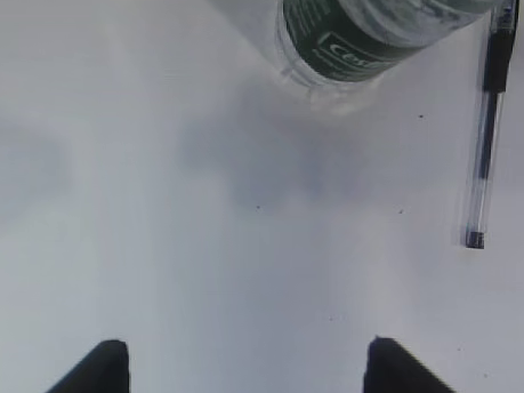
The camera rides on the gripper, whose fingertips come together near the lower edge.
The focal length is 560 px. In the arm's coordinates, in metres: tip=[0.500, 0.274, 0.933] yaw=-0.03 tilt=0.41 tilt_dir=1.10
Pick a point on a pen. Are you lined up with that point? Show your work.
Pen: at (505, 16)
Where the gripper would land: (185, 294)
Error right in the picture ≈ 0.167 m
Error up in the picture ≈ 0.146 m
Picture right, in the arm's axes = (cos(yaw), sin(yaw)) = (cos(-0.03), sin(-0.03)) = (1.000, -0.030)
Picture up, in the arm's axes = (-sin(yaw), cos(yaw)) = (0.030, 1.000)
Move = error right · picture right + error up · picture up = 0.167 · (1.000, -0.030) + 0.146 · (0.030, 1.000) = (0.171, 0.141) m
Goal = tip + move = (0.500, 0.274) + (0.171, 0.141) = (0.671, 0.415) m
Distance to move = √(0.171² + 0.141²) = 0.222 m
Lined up (within 0.02 m)? 0.222 ≥ 0.02, so no
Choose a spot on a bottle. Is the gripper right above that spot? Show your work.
Bottle: at (347, 27)
Where the gripper would land: (185, 294)
Error right in the picture ≈ 0.052 m
Error up in the picture ≈ 0.106 m
Picture right, in the arm's axes = (cos(yaw), sin(yaw)) = (cos(-0.03), sin(-0.03)) = (1.000, -0.030)
Picture up, in the arm's axes = (-sin(yaw), cos(yaw)) = (0.030, 1.000)
Move = error right · picture right + error up · picture up = 0.052 · (1.000, -0.030) + 0.106 · (0.030, 1.000) = (0.055, 0.104) m
Goal = tip + move = (0.500, 0.274) + (0.055, 0.104) = (0.555, 0.378) m
Distance to move = √(0.055² + 0.104²) = 0.118 m
Lined up (within 0.02 m)? 0.118 ≥ 0.02, so no
